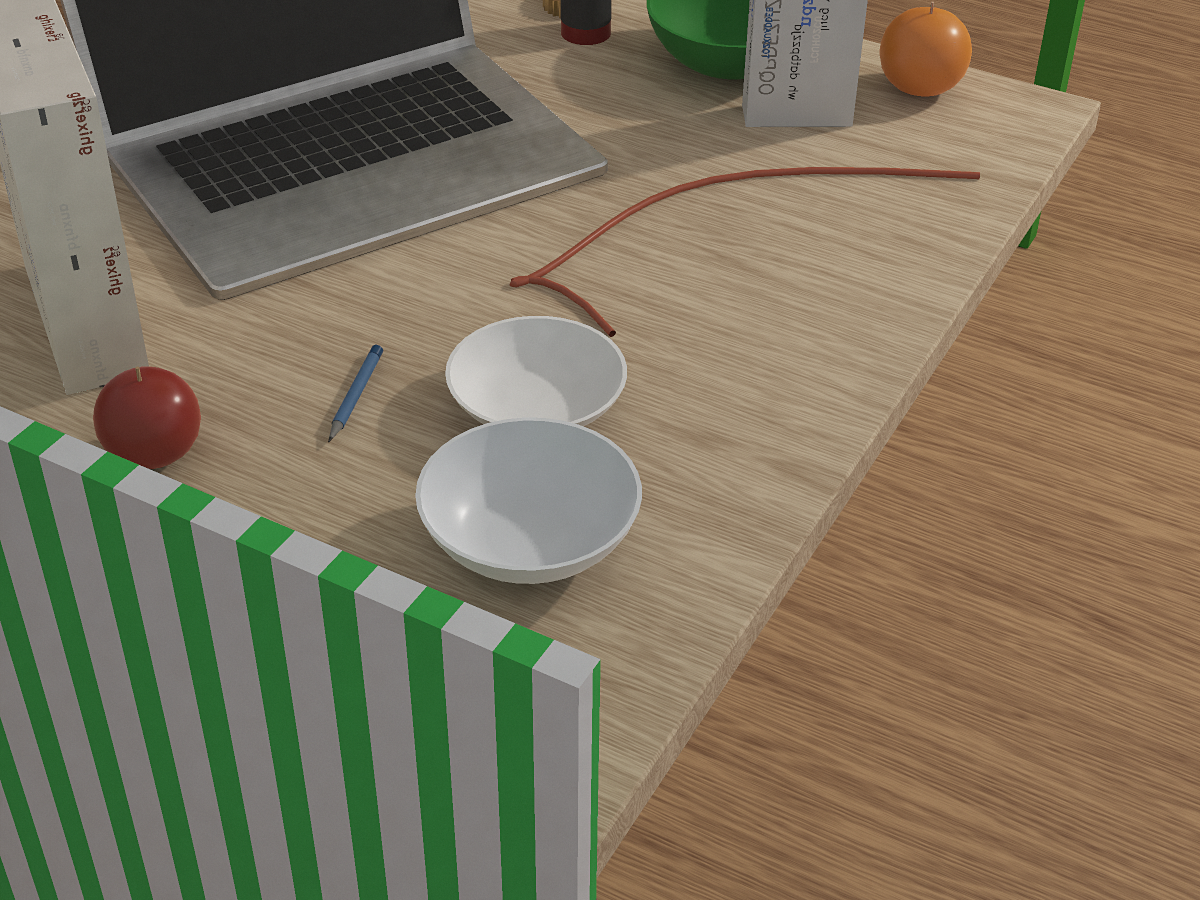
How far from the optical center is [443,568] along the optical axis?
1.089 meters

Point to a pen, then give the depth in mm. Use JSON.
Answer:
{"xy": [355, 390], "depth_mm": 1204}

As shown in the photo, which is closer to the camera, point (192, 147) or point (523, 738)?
point (523, 738)

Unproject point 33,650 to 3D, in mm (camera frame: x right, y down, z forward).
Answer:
(-328, 116, 1038)

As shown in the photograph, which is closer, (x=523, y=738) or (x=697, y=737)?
(x=523, y=738)

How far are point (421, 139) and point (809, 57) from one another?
0.318 m

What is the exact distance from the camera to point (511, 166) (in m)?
1.409

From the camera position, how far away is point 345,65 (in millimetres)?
1503

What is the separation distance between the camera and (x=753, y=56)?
1438 millimetres

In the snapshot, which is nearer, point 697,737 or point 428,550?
point 428,550

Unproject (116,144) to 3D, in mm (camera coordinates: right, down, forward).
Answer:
(-385, -243, 1425)

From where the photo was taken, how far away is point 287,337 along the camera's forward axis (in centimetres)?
126.0

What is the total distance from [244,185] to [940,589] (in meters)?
1.164

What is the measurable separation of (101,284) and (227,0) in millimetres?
369

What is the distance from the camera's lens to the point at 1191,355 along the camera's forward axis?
2599 mm

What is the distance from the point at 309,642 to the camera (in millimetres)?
885

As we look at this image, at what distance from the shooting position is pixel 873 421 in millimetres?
1199

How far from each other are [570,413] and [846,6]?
0.445 m
